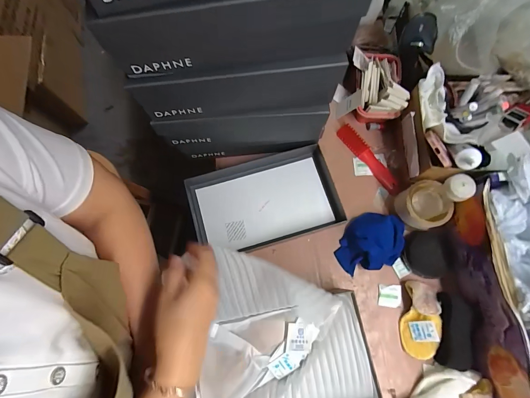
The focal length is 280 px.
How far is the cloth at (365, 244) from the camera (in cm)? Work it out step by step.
Opposite edges: (334, 251), (402, 251)
Physical span parallel to the image plane ≈ 13.9 cm
Span in pixels = 402 - 334 = 68 px
Depth = focal length * physical span / span in pixels = 280 * 13.9 / 68 = 57.2 cm
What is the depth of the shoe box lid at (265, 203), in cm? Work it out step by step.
Opposite edges: (193, 222), (332, 181)
Physical span parallel to the image plane ≈ 31.5 cm
Span in pixels = sqrt((332 - 193)^2 + (222 - 181)^2) = 145 px
Depth = focal length * physical span / span in pixels = 280 * 31.5 / 145 = 60.8 cm
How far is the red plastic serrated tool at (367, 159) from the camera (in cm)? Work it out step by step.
Opposite edges: (340, 127), (398, 191)
Physical span parallel to the image plane ≈ 19.6 cm
Span in pixels = sqrt((398 - 340)^2 + (191 - 127)^2) = 86 px
Depth = focal length * physical span / span in pixels = 280 * 19.6 / 86 = 63.8 cm
